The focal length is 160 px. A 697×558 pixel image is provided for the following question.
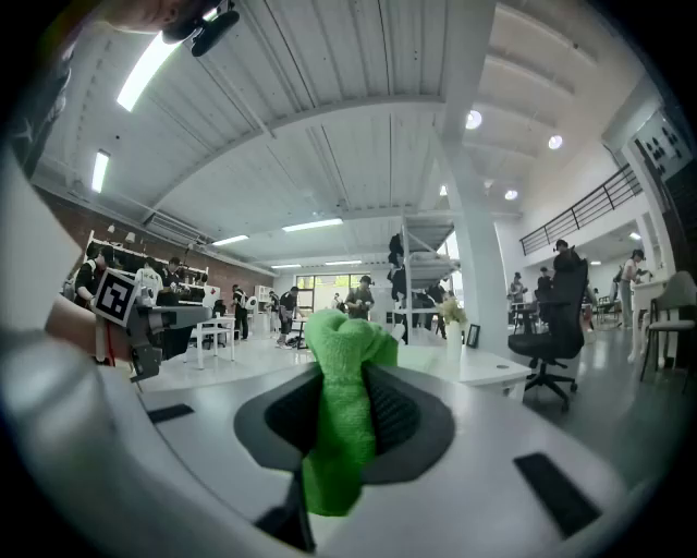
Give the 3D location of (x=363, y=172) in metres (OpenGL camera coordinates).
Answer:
(0.179, 1.571, -2.136)

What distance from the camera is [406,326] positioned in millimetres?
1254

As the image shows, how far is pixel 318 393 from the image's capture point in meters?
0.08

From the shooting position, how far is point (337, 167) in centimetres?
202.9

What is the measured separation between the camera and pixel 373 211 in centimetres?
298.1

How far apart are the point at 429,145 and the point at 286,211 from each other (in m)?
2.72

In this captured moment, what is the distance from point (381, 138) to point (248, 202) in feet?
8.29

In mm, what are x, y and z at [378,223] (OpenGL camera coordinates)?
(637, 1301, -3643)

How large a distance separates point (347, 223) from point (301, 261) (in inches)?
88.97

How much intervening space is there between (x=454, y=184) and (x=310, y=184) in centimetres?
206.5

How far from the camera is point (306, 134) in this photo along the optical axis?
1.49 m

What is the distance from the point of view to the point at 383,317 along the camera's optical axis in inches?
224.98

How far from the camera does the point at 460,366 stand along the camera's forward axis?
2.028ft

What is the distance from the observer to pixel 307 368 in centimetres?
8.6

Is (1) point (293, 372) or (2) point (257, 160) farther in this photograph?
(2) point (257, 160)

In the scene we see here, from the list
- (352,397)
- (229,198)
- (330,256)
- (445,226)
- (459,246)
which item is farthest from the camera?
(330,256)

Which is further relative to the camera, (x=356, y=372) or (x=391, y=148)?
(x=391, y=148)

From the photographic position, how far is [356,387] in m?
0.08

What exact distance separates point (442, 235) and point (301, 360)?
316.6 cm

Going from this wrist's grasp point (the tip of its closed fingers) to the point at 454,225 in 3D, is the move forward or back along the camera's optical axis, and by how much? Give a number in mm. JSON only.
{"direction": "forward", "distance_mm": 1137}

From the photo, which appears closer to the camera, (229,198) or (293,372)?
(293,372)

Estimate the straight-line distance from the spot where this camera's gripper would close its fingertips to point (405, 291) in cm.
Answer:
130.5

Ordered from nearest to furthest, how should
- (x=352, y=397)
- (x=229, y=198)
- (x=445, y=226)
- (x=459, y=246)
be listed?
(x=352, y=397) < (x=459, y=246) < (x=445, y=226) < (x=229, y=198)

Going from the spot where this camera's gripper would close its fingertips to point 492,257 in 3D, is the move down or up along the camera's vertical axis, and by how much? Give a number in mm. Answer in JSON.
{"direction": "up", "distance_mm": 214}

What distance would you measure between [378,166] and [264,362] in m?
3.73

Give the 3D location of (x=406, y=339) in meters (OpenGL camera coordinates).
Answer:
(0.447, -0.476, -1.229)

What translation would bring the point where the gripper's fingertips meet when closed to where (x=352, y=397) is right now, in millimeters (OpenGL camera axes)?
(8, -10, 30)
